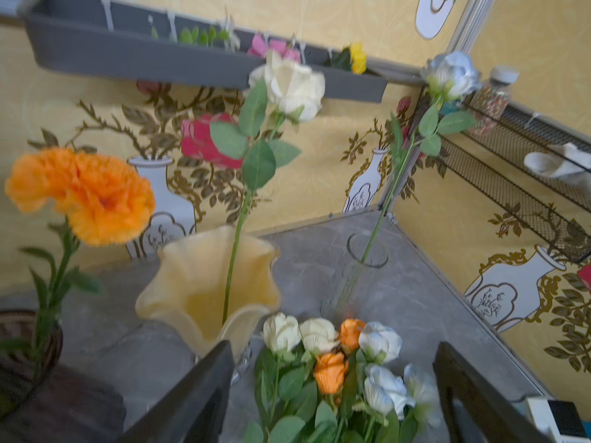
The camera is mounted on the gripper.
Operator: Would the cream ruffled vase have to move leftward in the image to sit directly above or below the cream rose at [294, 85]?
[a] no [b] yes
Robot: [a] no
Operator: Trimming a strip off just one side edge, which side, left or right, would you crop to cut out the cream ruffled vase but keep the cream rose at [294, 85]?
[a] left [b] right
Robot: [a] left
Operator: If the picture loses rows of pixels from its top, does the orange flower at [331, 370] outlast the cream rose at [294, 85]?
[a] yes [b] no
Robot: [a] yes
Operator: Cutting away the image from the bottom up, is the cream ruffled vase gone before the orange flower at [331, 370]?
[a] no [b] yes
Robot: [a] no
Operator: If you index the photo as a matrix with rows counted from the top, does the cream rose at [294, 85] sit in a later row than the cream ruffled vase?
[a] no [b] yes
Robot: [a] no
